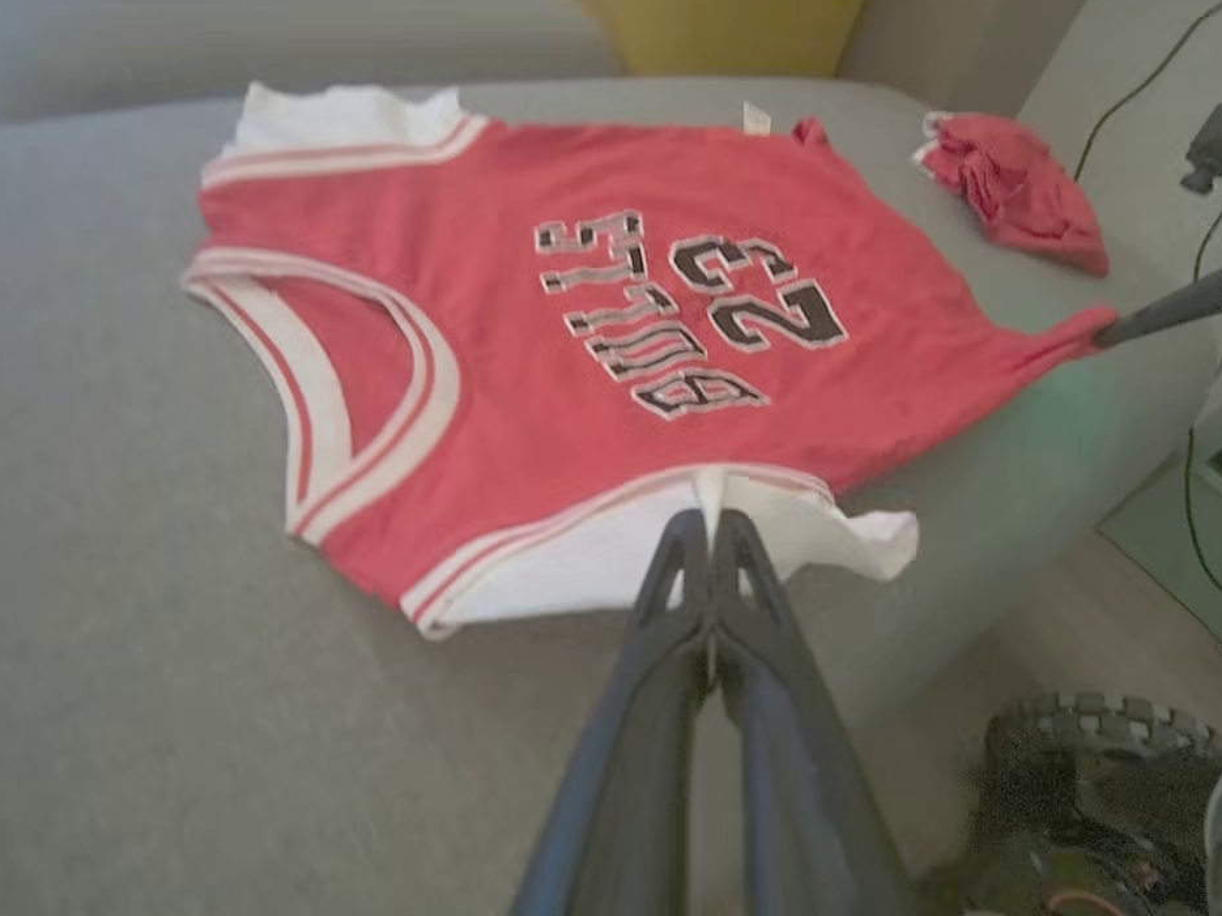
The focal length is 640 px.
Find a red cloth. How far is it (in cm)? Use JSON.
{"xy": [988, 160], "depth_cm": 52.0}
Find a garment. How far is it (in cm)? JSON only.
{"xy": [599, 326], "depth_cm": 31.8}
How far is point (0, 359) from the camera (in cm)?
22.8
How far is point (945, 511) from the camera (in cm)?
35.1
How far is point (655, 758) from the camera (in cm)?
6.4
